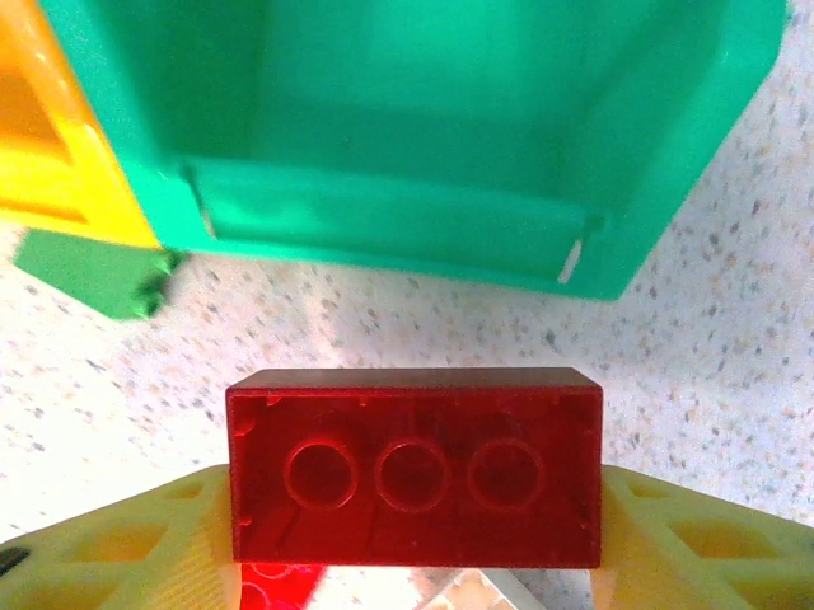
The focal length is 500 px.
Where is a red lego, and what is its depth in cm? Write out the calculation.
Position in the image: (374, 467)
Edge pixels: (232, 468), (599, 468)
Span in the image = 599 - 232 = 367 px
Physical span ≈ 6.0 cm
Depth = focal length × physical span / span in the image = 500 × 6.0 / 367 = 8.2 cm
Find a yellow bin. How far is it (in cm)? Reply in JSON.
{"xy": [64, 183], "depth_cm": 12.1}
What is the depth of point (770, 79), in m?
0.15
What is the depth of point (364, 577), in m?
0.16
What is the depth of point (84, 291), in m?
0.15
